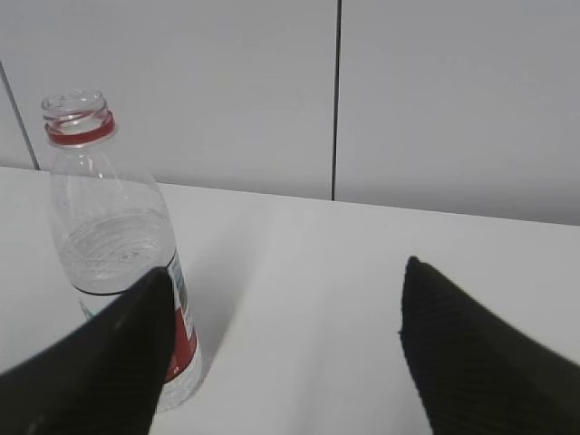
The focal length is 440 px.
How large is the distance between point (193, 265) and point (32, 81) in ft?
1.029

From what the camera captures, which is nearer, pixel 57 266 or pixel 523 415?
pixel 523 415

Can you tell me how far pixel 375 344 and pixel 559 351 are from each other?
142 mm

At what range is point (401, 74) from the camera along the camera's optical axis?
44.7cm

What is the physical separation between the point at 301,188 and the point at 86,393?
0.477 meters

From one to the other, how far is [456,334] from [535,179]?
0.465 m

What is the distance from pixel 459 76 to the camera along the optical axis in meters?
0.439

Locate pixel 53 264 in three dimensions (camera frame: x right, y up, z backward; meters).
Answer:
(-0.242, -0.064, -0.455)

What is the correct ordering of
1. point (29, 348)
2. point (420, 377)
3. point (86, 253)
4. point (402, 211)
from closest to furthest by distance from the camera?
point (420, 377) → point (86, 253) → point (29, 348) → point (402, 211)

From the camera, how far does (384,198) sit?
530 mm

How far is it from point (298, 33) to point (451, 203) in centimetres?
26.0

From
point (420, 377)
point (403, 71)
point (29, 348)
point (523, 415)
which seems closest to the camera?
point (523, 415)

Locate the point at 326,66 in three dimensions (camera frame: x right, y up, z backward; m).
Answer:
(0.035, 0.137, -0.453)

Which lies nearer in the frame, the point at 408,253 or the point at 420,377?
the point at 420,377

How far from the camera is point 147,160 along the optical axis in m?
0.572

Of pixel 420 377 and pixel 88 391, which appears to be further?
pixel 420 377

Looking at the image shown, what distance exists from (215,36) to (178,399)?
0.342 meters

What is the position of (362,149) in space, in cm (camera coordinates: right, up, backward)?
(7.8, 5.7, -49.9)

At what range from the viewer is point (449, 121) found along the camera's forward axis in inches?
18.36

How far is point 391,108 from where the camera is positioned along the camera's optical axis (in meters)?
0.468

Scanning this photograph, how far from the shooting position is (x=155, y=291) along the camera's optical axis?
10.6cm

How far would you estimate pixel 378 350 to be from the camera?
14.10 inches

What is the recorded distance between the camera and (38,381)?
2.74 inches
